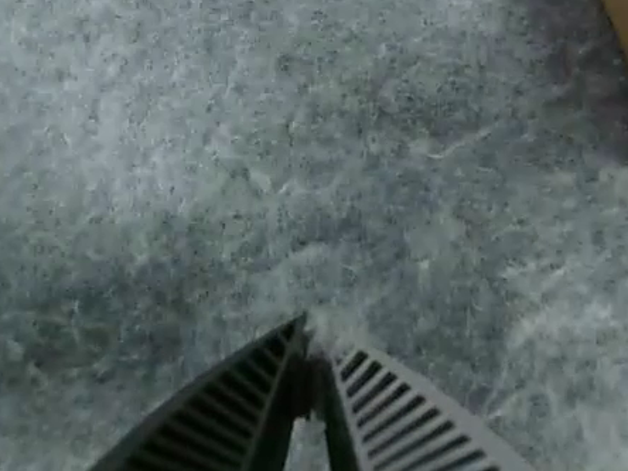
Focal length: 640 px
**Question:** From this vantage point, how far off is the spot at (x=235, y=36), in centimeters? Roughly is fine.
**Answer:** Around 21 centimeters.

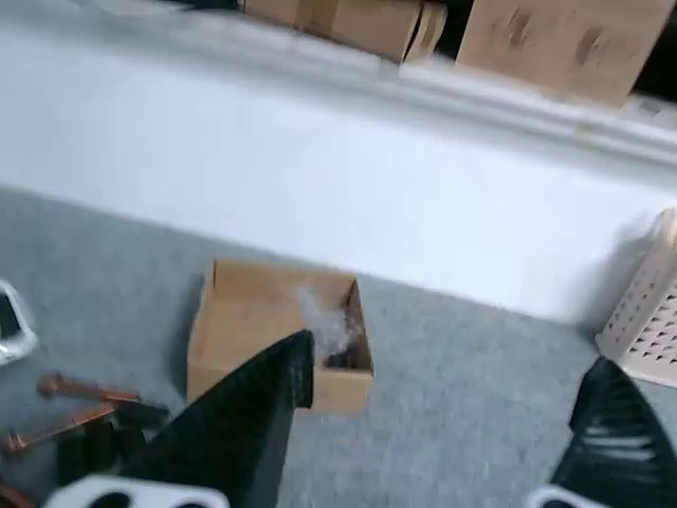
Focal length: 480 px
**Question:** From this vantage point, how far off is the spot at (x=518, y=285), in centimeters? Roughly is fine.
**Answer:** Around 62 centimeters.

